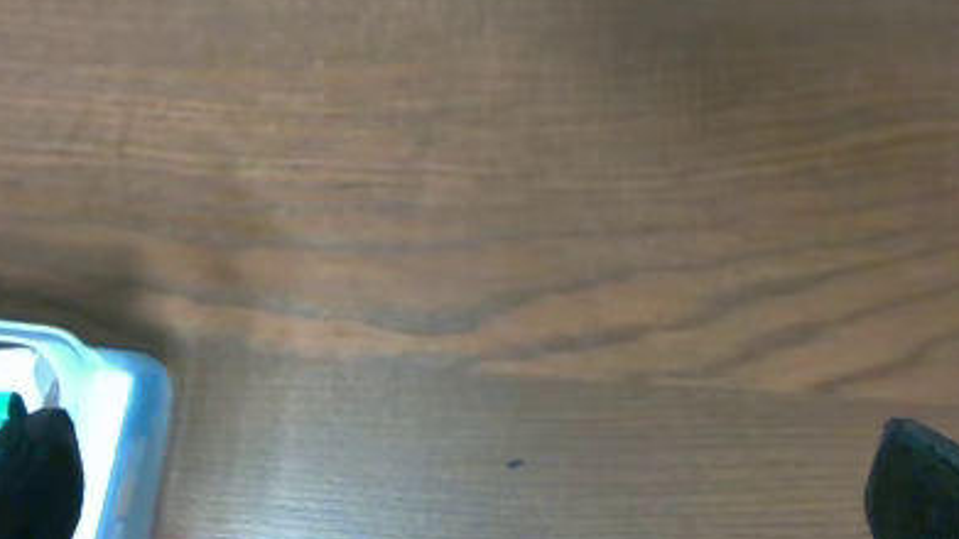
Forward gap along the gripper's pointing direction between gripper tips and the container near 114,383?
18.0 cm.
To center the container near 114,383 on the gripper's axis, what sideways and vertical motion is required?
Left by 14.3 cm / down by 12.9 cm.
